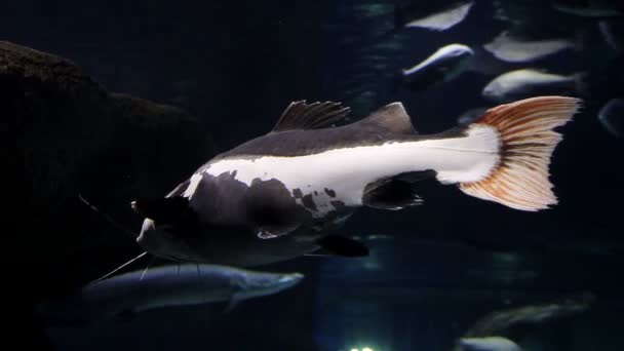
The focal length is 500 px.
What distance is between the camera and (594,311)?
34.1 metres

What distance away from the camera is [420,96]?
1038cm

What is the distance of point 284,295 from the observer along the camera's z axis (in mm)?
11727

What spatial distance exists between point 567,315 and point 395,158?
49.8 ft

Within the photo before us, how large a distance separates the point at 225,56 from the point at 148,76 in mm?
1552

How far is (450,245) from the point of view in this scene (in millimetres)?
18062

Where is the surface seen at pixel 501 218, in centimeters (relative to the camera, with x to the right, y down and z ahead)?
(516, 116, 1370)

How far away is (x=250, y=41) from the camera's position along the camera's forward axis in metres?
9.85

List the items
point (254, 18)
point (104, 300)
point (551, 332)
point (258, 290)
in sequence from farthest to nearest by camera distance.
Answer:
point (551, 332) > point (254, 18) > point (258, 290) > point (104, 300)

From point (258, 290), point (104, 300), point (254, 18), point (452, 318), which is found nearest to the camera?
point (104, 300)

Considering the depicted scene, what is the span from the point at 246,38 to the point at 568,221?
10.2 m

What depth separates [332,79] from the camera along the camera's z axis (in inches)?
415

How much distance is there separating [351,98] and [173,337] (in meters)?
6.24

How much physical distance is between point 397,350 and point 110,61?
52.8 meters

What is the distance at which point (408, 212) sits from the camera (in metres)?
13.0

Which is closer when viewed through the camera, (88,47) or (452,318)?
(88,47)

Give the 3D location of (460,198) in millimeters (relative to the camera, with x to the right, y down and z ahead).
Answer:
(3612, 562, 12250)

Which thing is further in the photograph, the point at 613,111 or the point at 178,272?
the point at 613,111

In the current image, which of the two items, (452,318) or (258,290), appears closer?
(258,290)

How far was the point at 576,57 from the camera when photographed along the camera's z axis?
30.1 ft

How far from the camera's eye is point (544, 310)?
1331 centimetres

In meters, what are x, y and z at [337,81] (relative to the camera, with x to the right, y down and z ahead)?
(0.53, -1.98, 10.62)

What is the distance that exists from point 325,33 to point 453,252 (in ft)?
42.9
